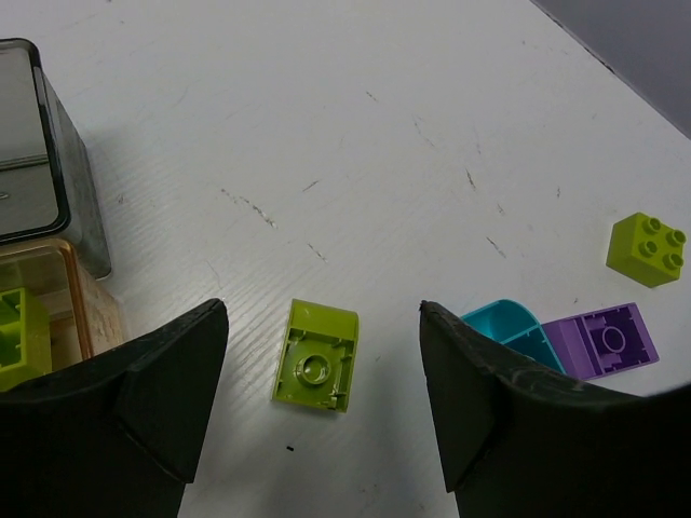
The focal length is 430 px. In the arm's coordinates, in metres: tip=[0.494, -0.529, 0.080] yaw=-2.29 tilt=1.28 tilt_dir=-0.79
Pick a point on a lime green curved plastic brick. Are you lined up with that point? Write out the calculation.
Lime green curved plastic brick: pixel (320, 344)
Where the gripper would land if lowered straight down: (306, 334)
Error right in the image ≈ 0.008 m
Error up in the image ≈ -0.003 m
Image right, in the arm's axes = (cos(yaw), sin(yaw)) = (cos(-2.29), sin(-2.29)) = (-0.659, -0.752)
Image up, in the arm's axes = (-sin(yaw), cos(yaw)) = (0.752, -0.659)
Move = error right × image right + error up × image up = 0.008 × (-0.659, -0.752) + (-0.003) × (0.752, -0.659) = (-0.008, -0.004) m
Goal = tip + move = (0.494, -0.529) + (-0.008, -0.004) = (0.486, -0.533) m
Length of the move = √((-0.008)² + (-0.004)²) = 0.009 m
Lined up (within 0.02 m)? 0.009 < 0.02, so yes
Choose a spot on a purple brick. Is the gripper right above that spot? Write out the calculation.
Purple brick: pixel (603, 342)
Where the gripper would land if lowered straight down: (306, 334)
Error right in the image ≈ 0.151 m
Error up in the image ≈ 0.002 m
Image right, in the arm's axes = (cos(yaw), sin(yaw)) = (cos(-2.29), sin(-2.29)) = (-0.659, -0.752)
Image up, in the arm's axes = (-sin(yaw), cos(yaw)) = (0.752, -0.659)
Move = error right × image right + error up × image up = 0.151 × (-0.659, -0.752) + 0.002 × (0.752, -0.659) = (-0.098, -0.115) m
Goal = tip + move = (0.494, -0.529) + (-0.098, -0.115) = (0.396, -0.644) m
Length of the move = √((-0.098)² + (-0.115)²) = 0.151 m
Lined up (within 0.02 m)? 0.151 ≥ 0.02, so no
